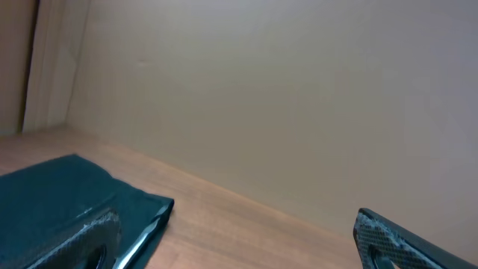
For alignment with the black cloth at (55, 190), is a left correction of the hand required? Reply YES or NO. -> YES
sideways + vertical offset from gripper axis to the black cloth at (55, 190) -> left: 29.9 centimeters / down: 18.0 centimeters
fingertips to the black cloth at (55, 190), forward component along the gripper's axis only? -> 23.9 centimeters
